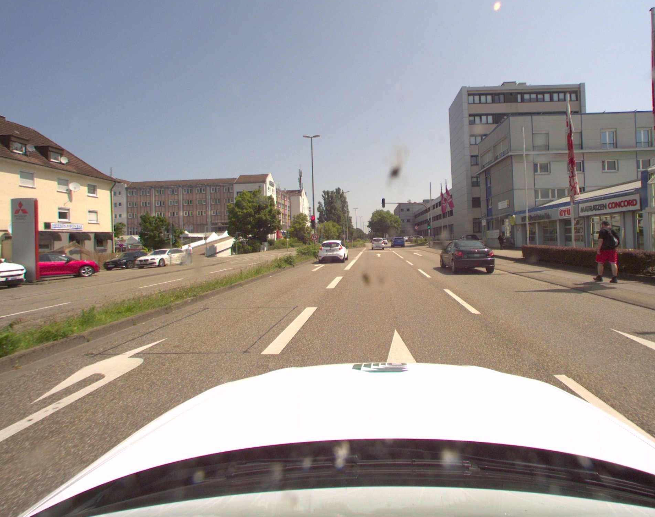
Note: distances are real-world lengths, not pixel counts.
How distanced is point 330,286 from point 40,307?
27.4 feet

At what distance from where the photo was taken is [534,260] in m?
14.9

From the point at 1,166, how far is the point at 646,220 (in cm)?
4604

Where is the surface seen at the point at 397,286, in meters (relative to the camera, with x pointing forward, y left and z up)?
(10.26, -2.24, -0.87)

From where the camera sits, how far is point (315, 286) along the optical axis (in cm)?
1106

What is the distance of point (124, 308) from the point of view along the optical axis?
7212 millimetres

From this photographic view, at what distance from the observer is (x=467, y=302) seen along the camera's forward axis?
7.32 m

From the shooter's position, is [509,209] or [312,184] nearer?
[312,184]

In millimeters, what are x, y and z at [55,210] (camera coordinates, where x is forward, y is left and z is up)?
(35395, 25176, 4613)

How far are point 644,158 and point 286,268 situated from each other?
39.8 meters

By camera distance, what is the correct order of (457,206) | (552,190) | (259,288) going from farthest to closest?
1. (457,206)
2. (552,190)
3. (259,288)

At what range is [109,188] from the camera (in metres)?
41.4

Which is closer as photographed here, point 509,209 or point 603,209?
point 603,209

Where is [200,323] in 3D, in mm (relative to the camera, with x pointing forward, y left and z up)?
(6660, 2269, -1171)

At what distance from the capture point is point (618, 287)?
785cm

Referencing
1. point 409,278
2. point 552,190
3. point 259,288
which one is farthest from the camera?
point 552,190

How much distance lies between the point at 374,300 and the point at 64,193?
39.2 meters

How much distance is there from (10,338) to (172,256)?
2697 centimetres

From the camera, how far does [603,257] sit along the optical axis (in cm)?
882

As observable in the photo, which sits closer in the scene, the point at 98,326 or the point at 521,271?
the point at 98,326

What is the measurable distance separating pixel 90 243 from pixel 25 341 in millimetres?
39714

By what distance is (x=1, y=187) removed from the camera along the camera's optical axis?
31.0 meters

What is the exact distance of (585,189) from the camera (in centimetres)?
3164
